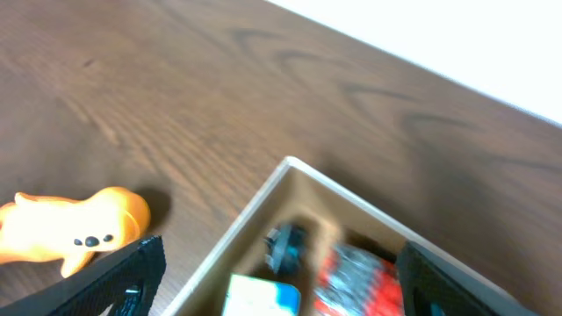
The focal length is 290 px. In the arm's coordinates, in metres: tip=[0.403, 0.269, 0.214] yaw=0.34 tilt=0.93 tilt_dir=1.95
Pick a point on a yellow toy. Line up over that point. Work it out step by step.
Yellow toy: pixel (55, 227)
Spot straight below the gripper: (287, 292)
Error right in the picture ≈ -0.214 m
Error up in the picture ≈ 0.050 m
Picture right, in the arm's axes = (cos(yaw), sin(yaw)) = (cos(0.34), sin(0.34)) = (0.943, 0.333)
Picture up, in the arm's axes = (-sin(yaw), cos(yaw)) = (-0.333, 0.943)
Move = error right × picture right + error up × picture up = -0.214 × (0.943, 0.333) + 0.050 × (-0.333, 0.943) = (-0.218, -0.024) m
New position = tip + move = (0.403, 0.269) + (-0.218, -0.024) = (0.185, 0.245) m
Distance to move = √((-0.218)² + (-0.024)²) = 0.219 m
Lined up before the move (within 0.02 m)? 0.219 ≥ 0.02, so no
